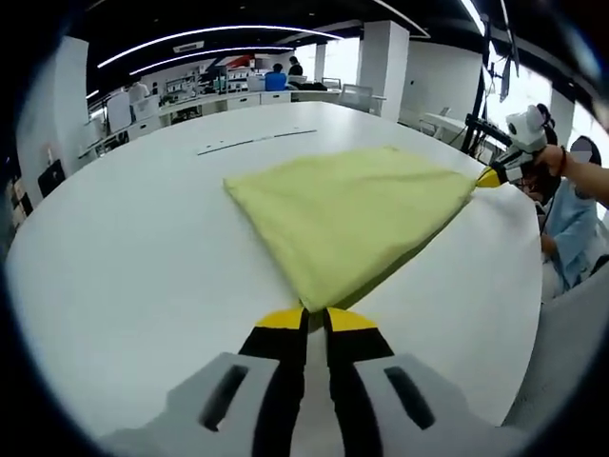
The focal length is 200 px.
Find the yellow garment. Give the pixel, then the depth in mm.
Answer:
(347, 214), 202 mm

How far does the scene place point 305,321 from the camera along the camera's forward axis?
101 mm

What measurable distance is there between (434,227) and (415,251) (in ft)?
0.177

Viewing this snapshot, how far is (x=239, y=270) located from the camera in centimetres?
14.7

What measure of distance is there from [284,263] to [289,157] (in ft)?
0.721

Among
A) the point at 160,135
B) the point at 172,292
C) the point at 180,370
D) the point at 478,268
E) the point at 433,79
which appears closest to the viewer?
the point at 180,370

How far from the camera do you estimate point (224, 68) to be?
3.986 metres

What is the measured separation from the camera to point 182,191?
0.760 feet

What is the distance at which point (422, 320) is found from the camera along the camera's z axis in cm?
11.8

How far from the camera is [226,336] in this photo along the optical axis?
0.106 m

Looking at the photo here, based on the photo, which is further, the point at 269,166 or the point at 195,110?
the point at 195,110

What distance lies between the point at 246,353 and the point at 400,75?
5.086m

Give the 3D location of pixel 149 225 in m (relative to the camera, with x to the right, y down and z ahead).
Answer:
(-0.193, 0.002, 0.179)

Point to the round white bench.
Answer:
(124, 276)

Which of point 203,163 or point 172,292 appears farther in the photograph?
point 203,163

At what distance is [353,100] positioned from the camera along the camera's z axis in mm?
2446

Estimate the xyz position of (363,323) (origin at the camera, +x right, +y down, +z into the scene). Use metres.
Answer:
(0.025, 0.051, 0.091)

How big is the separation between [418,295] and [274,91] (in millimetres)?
2591

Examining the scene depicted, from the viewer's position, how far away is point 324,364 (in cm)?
9.8
